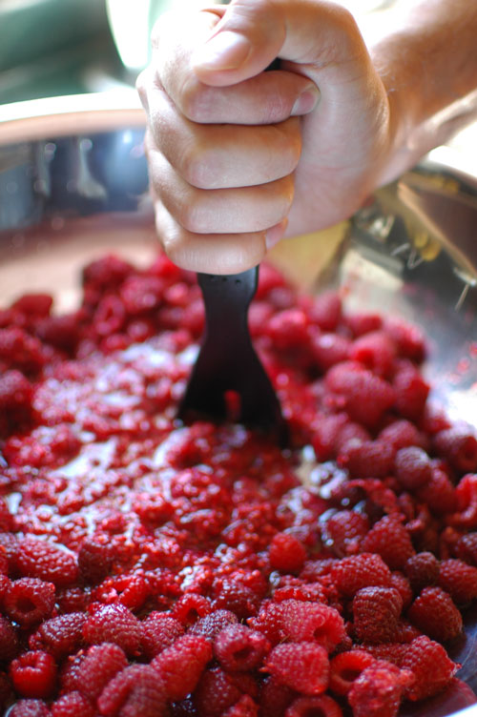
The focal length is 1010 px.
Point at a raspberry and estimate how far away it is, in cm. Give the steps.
Pixel: (361, 392)
Edge pixels: (332, 367), (383, 413)
Span in the image = √((383 - 332)² + (413 - 367)²) = 69 px
True span ≈ 2.2 cm
Distance from the camera = focal length × true span / span in the image = 1010 × 2.2 / 69 = 32.2 cm
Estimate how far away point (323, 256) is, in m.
0.365
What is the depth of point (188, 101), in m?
0.234
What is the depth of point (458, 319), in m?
0.332
